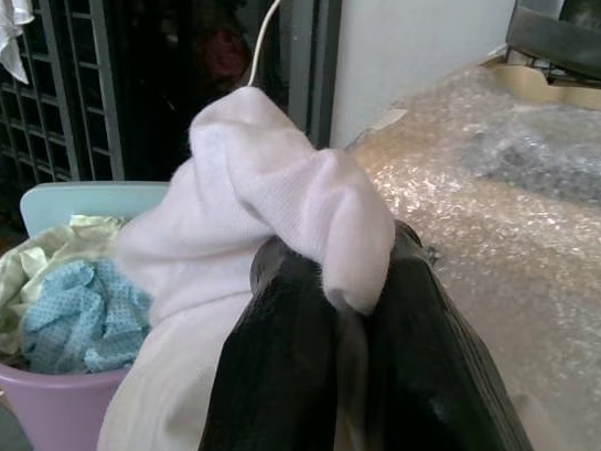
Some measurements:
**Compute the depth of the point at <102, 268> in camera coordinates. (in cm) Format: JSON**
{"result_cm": 56.9}

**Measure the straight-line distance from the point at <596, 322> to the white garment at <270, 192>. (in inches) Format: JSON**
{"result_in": 9.3}

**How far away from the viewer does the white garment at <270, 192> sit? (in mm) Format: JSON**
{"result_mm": 76}

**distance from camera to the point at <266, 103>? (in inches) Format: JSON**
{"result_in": 4.6}

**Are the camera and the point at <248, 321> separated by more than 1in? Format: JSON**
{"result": true}

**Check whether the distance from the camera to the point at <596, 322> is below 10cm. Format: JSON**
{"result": false}

